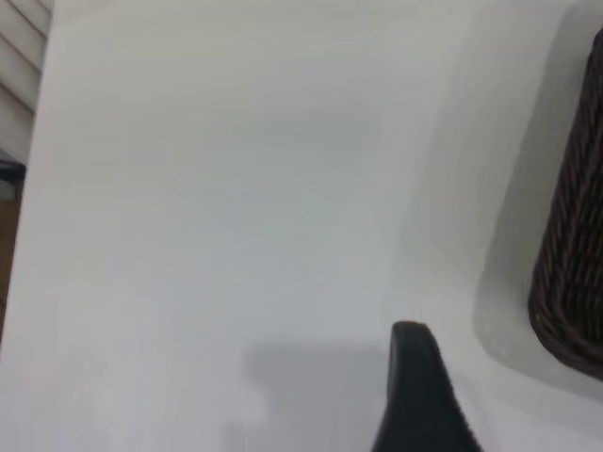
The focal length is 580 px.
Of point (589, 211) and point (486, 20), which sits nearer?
point (589, 211)

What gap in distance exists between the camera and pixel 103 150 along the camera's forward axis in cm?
47.6

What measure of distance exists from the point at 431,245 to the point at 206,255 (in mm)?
171

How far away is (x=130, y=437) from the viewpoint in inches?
16.46

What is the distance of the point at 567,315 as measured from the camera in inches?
12.93

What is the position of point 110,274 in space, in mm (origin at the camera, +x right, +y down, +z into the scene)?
(-153, 32, 449)

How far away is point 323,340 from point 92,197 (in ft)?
0.71

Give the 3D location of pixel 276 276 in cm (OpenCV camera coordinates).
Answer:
(-2.4, 3.3, 43.6)

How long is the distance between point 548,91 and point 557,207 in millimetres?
170

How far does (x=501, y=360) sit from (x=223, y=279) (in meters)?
0.21

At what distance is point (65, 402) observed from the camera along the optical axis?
1.405 ft

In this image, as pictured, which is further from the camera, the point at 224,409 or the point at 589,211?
the point at 224,409

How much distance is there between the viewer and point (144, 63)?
492 mm

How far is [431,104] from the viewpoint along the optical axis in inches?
18.01

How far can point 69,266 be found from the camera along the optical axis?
1.489ft

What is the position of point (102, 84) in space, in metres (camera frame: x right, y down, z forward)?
(-0.173, -0.126, 0.491)

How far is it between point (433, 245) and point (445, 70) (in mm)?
144

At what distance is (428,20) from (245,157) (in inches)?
7.36

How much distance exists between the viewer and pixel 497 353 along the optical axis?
1.339 ft

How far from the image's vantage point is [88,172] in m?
0.47
